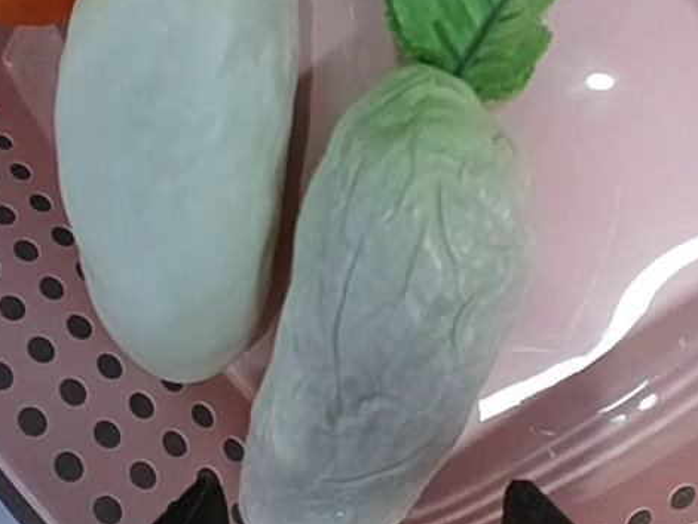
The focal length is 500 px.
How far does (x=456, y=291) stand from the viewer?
0.086 metres

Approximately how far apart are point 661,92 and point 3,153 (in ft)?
0.667

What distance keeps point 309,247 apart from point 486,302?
1.36 inches

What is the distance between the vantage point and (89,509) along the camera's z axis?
0.105 m

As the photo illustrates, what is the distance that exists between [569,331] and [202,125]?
0.352 feet

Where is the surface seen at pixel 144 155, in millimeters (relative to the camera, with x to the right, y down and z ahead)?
(-42, -22, 95)

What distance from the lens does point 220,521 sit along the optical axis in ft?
0.300

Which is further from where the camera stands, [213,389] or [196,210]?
[213,389]

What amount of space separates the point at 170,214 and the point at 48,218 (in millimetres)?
78

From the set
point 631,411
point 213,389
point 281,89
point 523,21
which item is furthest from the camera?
point 213,389

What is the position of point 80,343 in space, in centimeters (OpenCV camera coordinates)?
(-7.9, 2.4, 13.2)

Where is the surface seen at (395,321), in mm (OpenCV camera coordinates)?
(8, 11, 88)

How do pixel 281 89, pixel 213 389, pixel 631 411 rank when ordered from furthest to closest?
pixel 213 389 → pixel 631 411 → pixel 281 89

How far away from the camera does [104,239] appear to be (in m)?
0.103

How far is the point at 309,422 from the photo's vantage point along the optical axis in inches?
3.89

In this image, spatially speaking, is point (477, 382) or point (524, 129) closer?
point (477, 382)

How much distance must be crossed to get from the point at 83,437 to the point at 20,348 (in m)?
0.030

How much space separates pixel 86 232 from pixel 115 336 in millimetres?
32

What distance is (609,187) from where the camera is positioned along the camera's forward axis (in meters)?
0.114

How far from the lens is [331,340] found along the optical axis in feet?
0.303

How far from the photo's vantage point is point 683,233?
11.1 centimetres

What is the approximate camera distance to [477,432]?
0.146 meters
